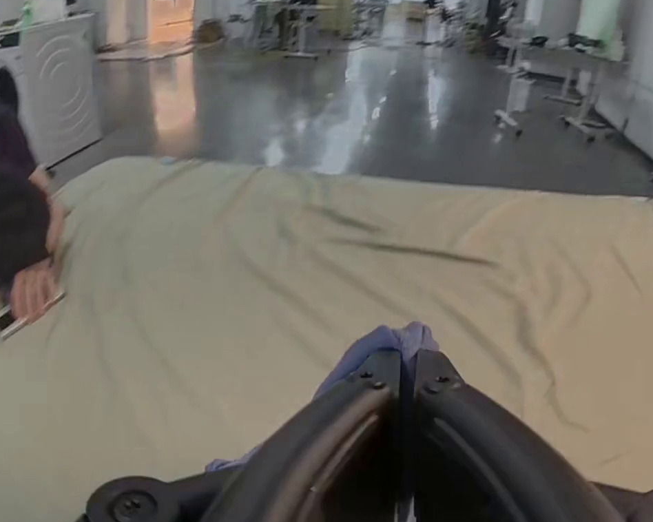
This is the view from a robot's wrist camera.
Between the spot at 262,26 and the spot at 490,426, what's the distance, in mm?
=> About 6889 mm, straight-line.
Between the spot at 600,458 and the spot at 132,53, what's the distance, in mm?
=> About 7142 mm, straight-line.
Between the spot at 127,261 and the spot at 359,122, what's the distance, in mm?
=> About 2561 mm, straight-line.
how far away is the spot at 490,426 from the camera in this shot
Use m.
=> About 0.071 m.
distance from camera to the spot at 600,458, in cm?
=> Depth: 37.0 cm.
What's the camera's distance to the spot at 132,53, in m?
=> The depth is 5.441 m.
